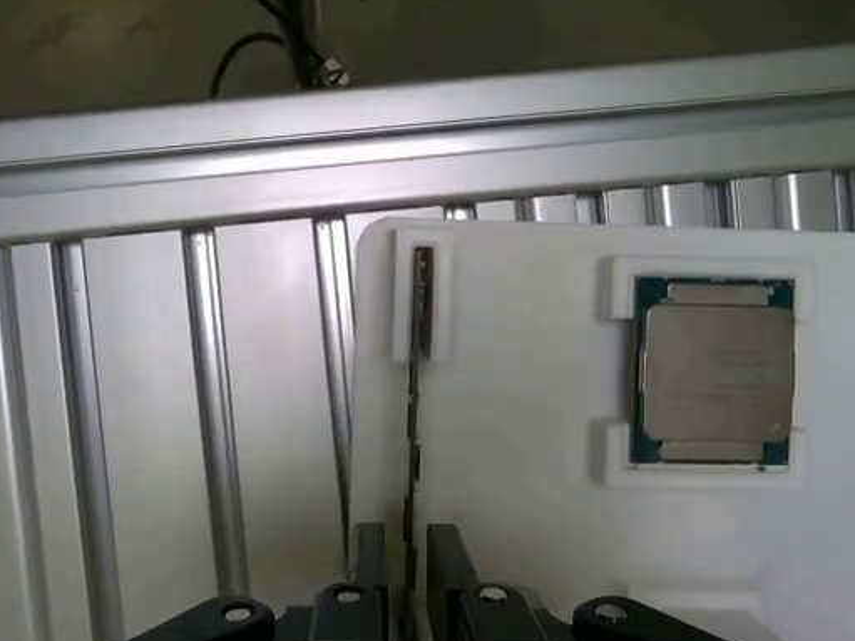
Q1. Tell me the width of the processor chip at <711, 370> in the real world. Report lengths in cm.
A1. 4.3cm

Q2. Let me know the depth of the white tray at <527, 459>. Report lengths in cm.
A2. 19.2cm

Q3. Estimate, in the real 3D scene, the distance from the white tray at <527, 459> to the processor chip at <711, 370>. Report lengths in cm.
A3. 5.6cm

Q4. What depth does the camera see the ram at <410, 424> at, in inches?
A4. 7.5in

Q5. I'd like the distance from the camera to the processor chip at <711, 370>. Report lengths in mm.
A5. 180mm

